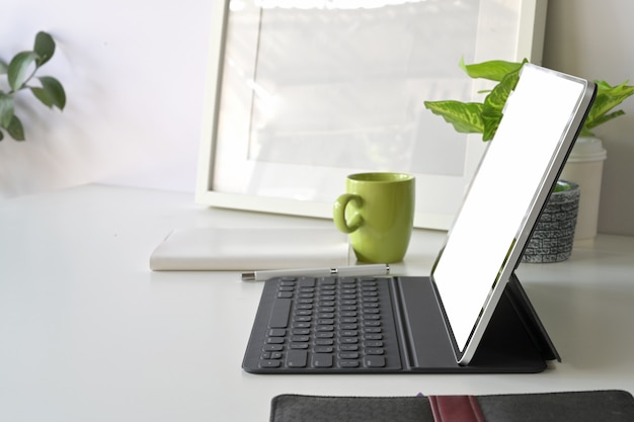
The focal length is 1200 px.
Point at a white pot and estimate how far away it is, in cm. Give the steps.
Pixel: (586, 181)
Opposite edges: (585, 137), (586, 239)
Size in pixels = √((586 − 585)² + (239 − 137)²) = 102 px
Actual size ≈ 12.0 cm
Depth = focal length × actual size / size in pixels = 1200 × 12.0 / 102 = 141.2 cm
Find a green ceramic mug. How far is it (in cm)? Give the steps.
Pixel: (377, 215)
Opposite edges: (377, 173), (378, 261)
Size in pixels = √((378 − 377)² + (261 − 173)²) = 88 px
Actual size ≈ 9.8 cm
Depth = focal length × actual size / size in pixels = 1200 × 9.8 / 88 = 133.6 cm
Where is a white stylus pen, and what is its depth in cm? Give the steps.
Pixel: (318, 272)
Opposite edges: (242, 275), (389, 268)
Size in pixels = √((389 − 242)² + (275 − 268)²) = 147 px
Actual size ≈ 15.8 cm
Depth = focal length × actual size / size in pixels = 1200 × 15.8 / 147 = 129.0 cm
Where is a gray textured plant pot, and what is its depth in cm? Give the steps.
Pixel: (555, 228)
Opposite edges: (539, 262), (574, 183)
Size in pixels = √((574 − 539)² + (262 − 183)²) = 86 px
Actual size ≈ 9.6 cm
Depth = focal length × actual size / size in pixels = 1200 × 9.6 / 86 = 134.0 cm
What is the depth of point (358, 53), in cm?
154.3
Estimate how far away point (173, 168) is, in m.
1.76
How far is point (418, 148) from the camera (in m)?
1.51
